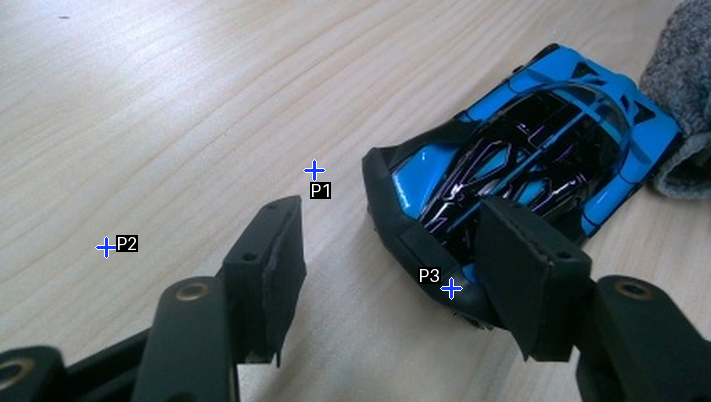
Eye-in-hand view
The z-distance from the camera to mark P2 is 12.6 cm.
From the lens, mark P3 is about 8.8 cm away.
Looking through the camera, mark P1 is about 14.9 cm away.
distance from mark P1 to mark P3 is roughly 8.1 cm
